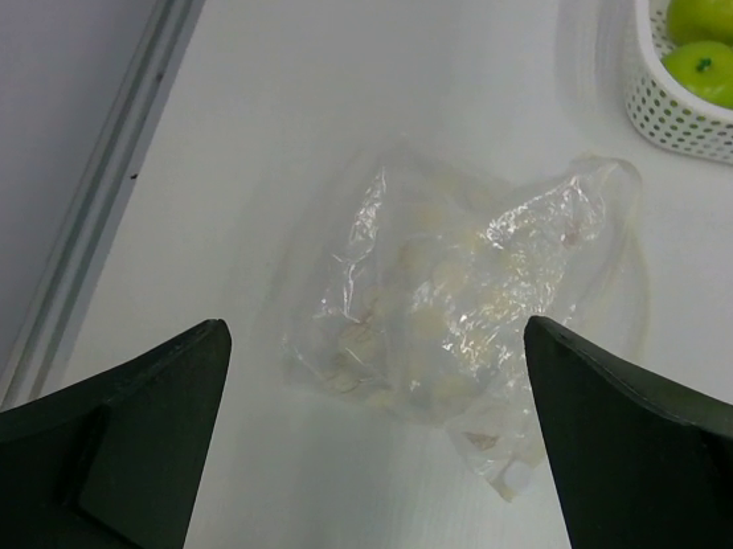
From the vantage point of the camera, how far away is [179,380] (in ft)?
0.37

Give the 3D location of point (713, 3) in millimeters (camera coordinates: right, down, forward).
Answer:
(304, -238, 441)

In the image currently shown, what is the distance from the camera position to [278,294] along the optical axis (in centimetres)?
42.3

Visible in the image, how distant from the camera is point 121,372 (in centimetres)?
10.2

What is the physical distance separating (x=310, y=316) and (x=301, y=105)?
20.4 centimetres

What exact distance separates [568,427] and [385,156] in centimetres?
37.5

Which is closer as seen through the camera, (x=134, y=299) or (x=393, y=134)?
(x=134, y=299)

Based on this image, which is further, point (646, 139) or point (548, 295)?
point (646, 139)

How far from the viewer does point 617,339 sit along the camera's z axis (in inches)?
16.08

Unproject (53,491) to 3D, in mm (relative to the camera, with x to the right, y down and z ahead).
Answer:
(-43, 30, 72)

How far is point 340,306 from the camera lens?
0.42 metres

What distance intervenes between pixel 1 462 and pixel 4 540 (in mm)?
12

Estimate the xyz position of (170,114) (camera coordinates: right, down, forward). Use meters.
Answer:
(-0.184, -0.150, 0.481)

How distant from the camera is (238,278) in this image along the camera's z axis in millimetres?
428

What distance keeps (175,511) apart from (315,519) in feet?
0.93

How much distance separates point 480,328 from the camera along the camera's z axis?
41.3cm

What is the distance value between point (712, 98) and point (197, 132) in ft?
1.43

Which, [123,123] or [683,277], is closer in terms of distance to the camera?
[683,277]

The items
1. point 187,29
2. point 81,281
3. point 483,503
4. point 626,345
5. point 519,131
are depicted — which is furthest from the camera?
point 187,29

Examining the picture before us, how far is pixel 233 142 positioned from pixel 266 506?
0.31 m

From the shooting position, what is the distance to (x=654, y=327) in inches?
16.17

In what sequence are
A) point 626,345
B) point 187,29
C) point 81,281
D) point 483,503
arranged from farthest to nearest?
point 187,29, point 81,281, point 626,345, point 483,503

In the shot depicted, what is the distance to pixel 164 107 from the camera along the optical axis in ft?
1.59
